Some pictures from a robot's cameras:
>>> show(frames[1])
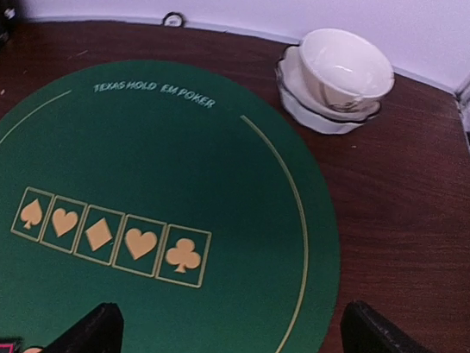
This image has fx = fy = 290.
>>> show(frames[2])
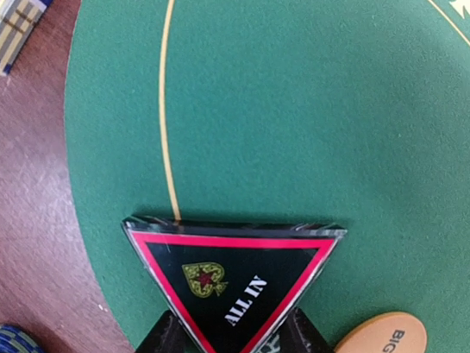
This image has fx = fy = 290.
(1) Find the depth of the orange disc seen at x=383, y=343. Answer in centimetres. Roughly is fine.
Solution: 10
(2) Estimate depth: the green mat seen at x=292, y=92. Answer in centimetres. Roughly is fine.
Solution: 9
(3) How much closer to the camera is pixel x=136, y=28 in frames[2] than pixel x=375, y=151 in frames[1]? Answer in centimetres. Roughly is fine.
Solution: 26
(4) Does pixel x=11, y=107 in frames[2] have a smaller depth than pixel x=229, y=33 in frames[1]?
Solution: Yes.
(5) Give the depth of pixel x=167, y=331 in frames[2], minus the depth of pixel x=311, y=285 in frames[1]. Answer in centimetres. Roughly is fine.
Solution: -19
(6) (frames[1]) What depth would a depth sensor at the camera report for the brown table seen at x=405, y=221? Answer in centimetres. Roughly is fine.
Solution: 31
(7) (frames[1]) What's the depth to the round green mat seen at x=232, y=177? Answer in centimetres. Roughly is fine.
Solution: 31
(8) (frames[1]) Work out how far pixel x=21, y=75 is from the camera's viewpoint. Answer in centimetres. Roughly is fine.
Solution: 36
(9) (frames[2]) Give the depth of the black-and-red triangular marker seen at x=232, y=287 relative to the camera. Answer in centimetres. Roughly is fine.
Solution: 8
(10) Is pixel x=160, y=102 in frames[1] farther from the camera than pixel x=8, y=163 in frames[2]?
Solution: Yes.
